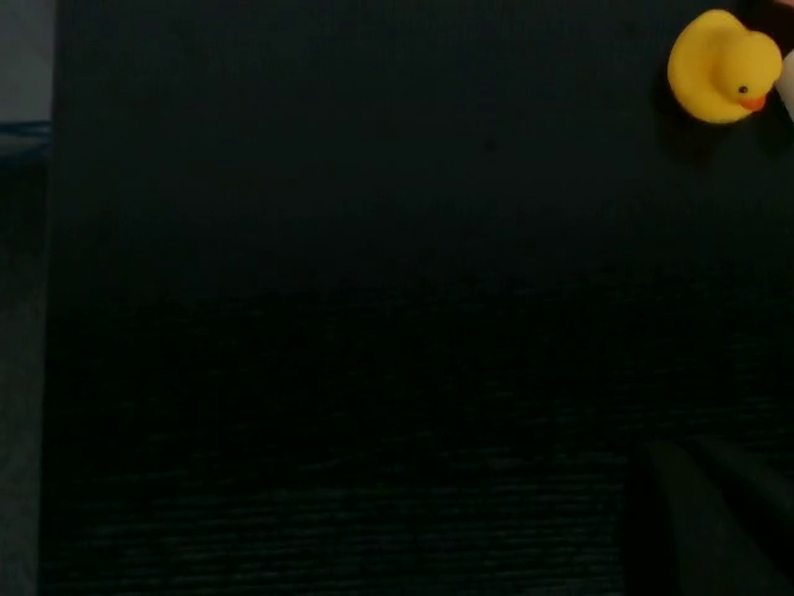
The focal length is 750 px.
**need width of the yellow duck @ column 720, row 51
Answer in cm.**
5.7

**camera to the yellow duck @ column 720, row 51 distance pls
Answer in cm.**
37.5

